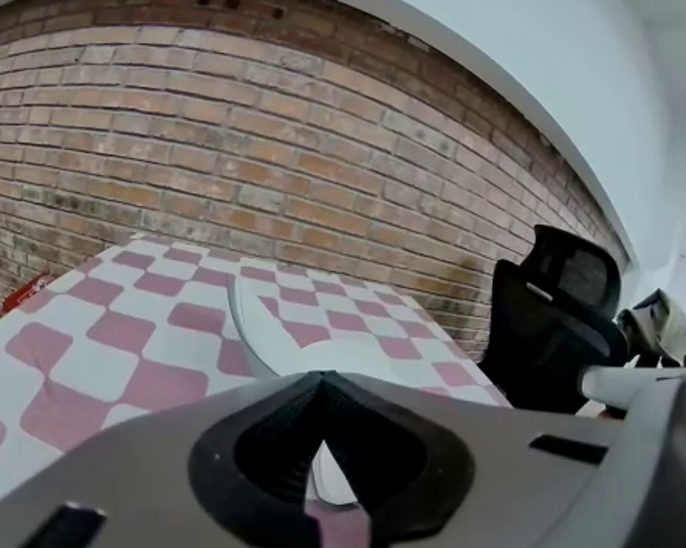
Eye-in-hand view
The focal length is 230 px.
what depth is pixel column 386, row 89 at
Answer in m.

~0.493 meters

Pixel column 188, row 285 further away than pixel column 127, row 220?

No

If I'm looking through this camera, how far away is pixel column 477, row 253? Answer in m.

~0.783 meters

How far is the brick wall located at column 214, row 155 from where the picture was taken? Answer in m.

~0.460 meters

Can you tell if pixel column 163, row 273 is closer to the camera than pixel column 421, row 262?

Yes

